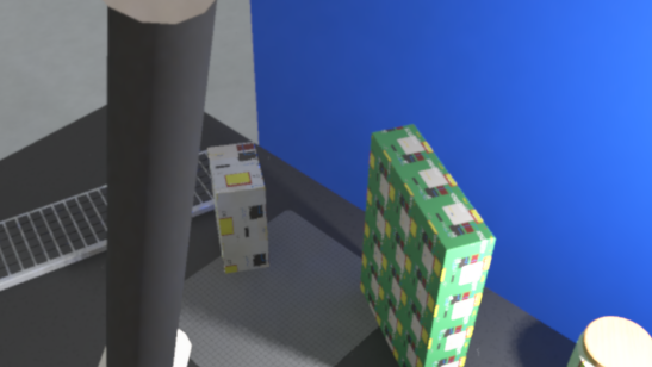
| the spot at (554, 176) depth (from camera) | 127.1 centimeters. |
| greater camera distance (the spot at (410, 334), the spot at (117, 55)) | The spot at (410, 334). |
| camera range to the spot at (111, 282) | 64.9 centimeters. |
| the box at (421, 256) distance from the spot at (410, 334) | 13.9 centimeters. |
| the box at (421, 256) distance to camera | 83.2 centimeters. |
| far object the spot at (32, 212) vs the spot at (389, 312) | The spot at (32, 212). |
